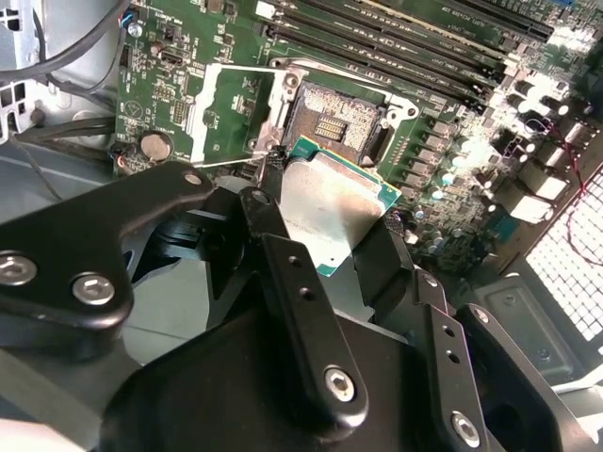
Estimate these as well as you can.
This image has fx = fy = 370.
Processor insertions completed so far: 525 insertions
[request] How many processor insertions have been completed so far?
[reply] 525 insertions
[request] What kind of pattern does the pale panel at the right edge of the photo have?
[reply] It has a grid-like mesh pattern.
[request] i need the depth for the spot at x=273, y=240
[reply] 9.3 cm
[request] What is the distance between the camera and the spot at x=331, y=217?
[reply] 14.5 cm
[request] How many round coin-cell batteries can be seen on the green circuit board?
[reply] There is one round coin-cell battery on the board.
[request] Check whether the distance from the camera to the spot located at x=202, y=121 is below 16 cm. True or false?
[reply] False
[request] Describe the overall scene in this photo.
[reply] A black gripper with visible metal screws is holding a processor chip with a silvery metal top near an open socket on a green motherboard. The board sits inside an open computer case, with long dark memory slots beside the socket and cables off to the left.
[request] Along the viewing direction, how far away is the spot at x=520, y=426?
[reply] 8.6 cm
